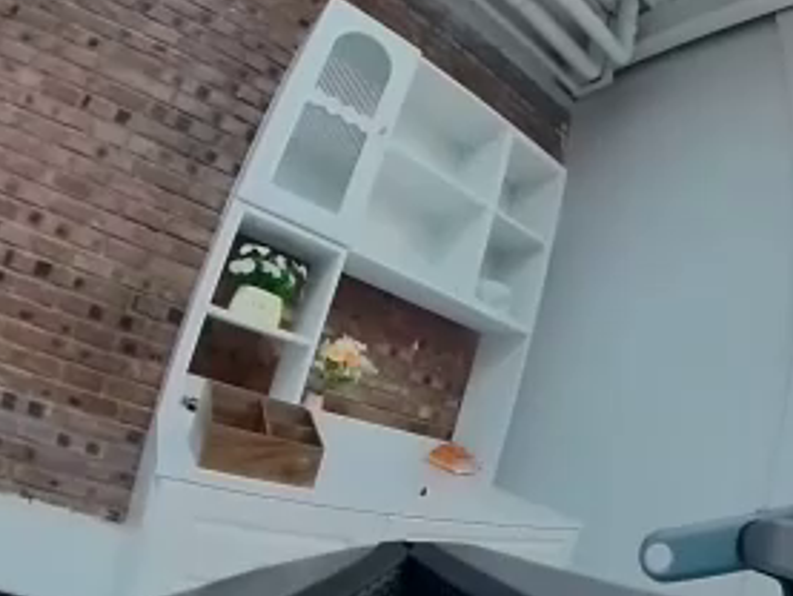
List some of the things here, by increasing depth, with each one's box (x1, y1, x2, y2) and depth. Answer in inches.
wooden box: [198, 381, 323, 487], 24.3 in
white cabinet: [389, 519, 575, 567], 39.6 in
potted plant with white flowers: [226, 241, 309, 330], 39.7 in
white cabinet: [240, 0, 418, 238], 39.8 in
white cabinet: [175, 201, 346, 401], 44.5 in
white cabinet: [346, 60, 564, 335], 55.2 in

